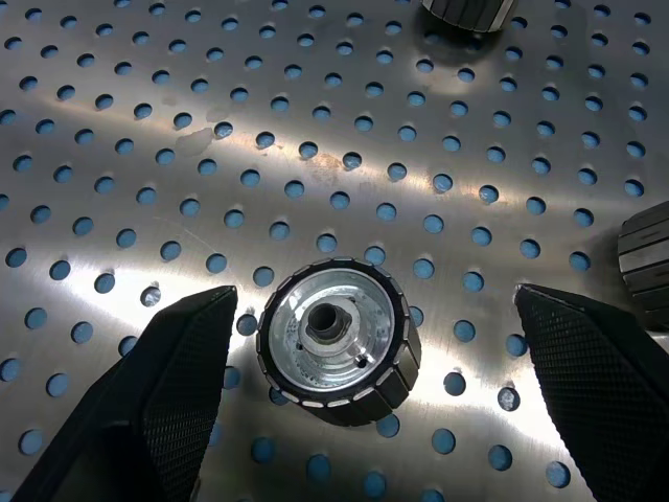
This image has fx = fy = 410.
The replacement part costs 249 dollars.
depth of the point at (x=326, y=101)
about 155 millimeters

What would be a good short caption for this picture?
Gripper over a round ribbed part

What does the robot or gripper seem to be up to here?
It seems to be lining up to pick up a round, black-edged part.

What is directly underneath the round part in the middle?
A perforated metal surface

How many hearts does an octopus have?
An octopus has three hearts.

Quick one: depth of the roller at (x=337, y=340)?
about 95 millimeters

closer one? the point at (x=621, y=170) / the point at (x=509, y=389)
the point at (x=509, y=389)

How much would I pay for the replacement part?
249 dollars

